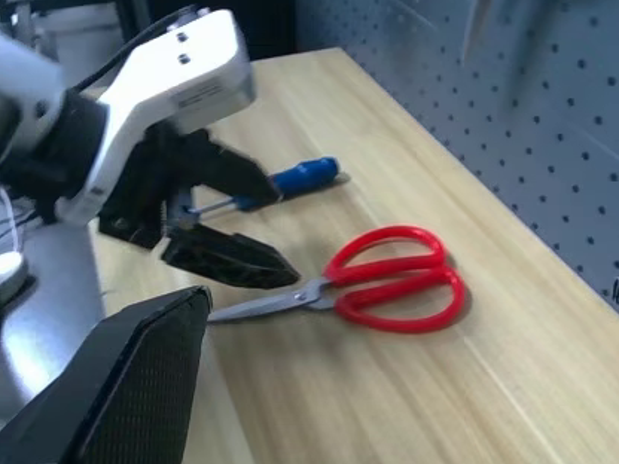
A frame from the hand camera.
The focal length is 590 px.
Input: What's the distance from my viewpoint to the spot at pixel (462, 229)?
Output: 41.4 cm
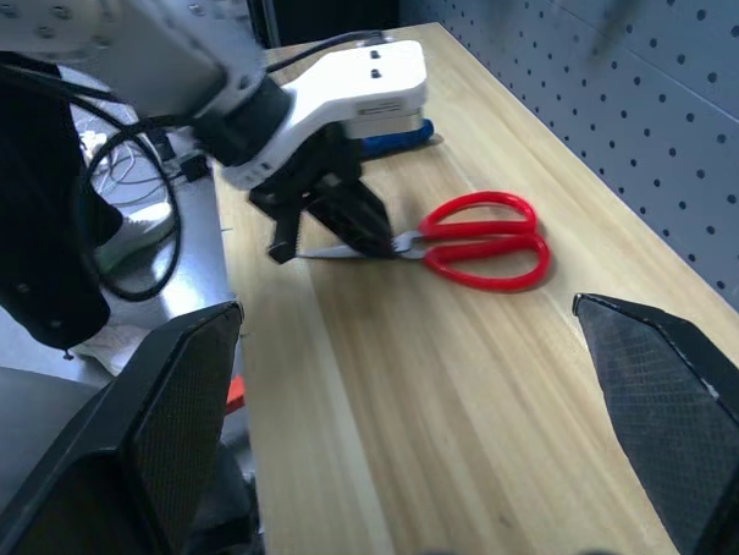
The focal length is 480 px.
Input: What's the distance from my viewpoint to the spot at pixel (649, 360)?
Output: 7.8 cm
